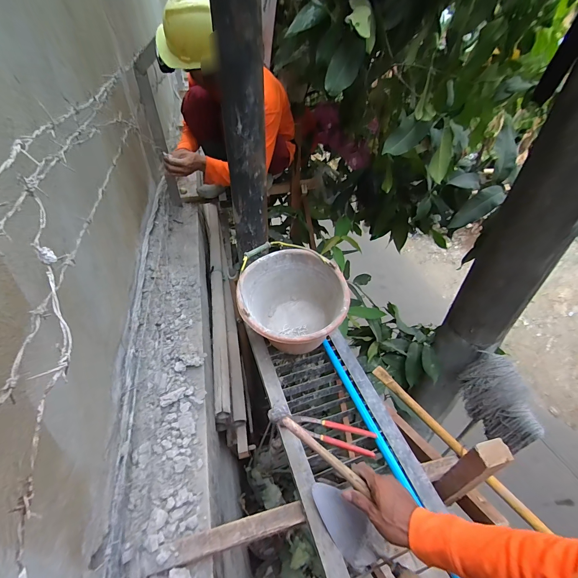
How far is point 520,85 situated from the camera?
5.574 ft

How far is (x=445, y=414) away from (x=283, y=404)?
123.4 cm

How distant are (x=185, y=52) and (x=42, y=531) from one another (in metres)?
1.286

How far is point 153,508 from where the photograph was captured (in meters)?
0.639

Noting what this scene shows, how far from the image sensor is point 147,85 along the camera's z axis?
1.270 metres

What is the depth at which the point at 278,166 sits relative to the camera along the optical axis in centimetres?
152.3

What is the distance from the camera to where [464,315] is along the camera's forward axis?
4.283ft

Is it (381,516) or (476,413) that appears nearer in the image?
(381,516)

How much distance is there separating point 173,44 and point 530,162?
1.199m

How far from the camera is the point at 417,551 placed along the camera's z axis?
1.409 feet

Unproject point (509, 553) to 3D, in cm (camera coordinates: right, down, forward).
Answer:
(27.1, 32.5, 37.2)

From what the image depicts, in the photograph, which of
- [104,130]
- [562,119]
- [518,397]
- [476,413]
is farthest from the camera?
[476,413]

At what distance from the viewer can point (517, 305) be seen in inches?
46.31

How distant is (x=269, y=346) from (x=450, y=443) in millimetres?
511

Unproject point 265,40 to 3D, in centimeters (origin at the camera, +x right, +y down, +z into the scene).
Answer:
(-11.2, -118.0, 143.5)

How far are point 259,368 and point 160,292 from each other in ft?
1.621

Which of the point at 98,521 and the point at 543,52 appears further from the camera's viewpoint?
the point at 543,52

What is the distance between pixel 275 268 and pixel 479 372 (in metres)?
1.015

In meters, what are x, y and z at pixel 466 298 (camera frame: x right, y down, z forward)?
(0.747, 0.039, 1.269)

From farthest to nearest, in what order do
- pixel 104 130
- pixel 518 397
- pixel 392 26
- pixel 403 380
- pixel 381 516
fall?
1. pixel 403 380
2. pixel 518 397
3. pixel 392 26
4. pixel 104 130
5. pixel 381 516

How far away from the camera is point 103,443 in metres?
0.615

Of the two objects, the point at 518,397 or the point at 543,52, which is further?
the point at 543,52

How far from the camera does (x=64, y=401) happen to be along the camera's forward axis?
0.486 metres
